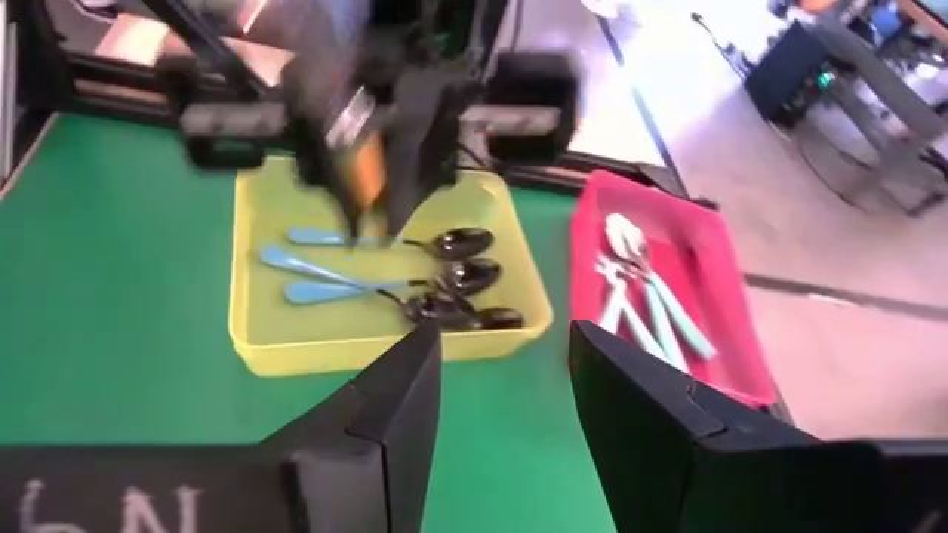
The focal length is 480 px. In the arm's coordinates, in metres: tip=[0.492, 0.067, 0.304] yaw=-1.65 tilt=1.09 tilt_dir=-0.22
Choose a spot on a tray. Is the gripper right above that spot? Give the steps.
Tray: pixel (259, 348)
Where the gripper would land: below the picture
Offset right in the picture ≈ -0.098 m
Offset up in the picture ≈ 0.113 m
Picture right, in the arm's axes = (cos(yaw), sin(yaw)) = (cos(-1.65), sin(-1.65)) = (-0.079, -0.997)
Picture up, in the arm's axes = (-sin(yaw), cos(yaw)) = (0.997, -0.079)
Move = offset right · picture right + offset up · picture up = -0.098 · (-0.079, -0.997) + 0.113 · (0.997, -0.079) = (0.120, 0.089) m
New position = tip + move = (0.492, 0.067) + (0.120, 0.089) = (0.612, 0.156) m
Distance to move = √(0.120² + 0.089²) = 0.149 m
Lined up (within 0.02 m)? 0.149 ≥ 0.02, so no
